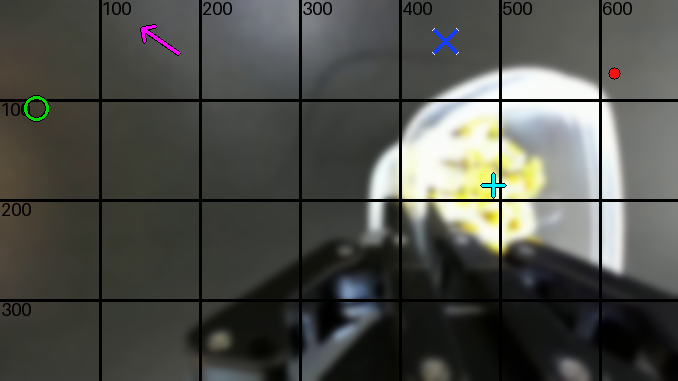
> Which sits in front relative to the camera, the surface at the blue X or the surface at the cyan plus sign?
surface at the cyan plus sign
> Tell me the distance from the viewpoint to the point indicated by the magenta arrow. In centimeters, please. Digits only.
24.1
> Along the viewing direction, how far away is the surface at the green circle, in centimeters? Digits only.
24.5
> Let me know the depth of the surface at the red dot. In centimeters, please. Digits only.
26.6
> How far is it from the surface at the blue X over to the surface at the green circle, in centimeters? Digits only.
26.4
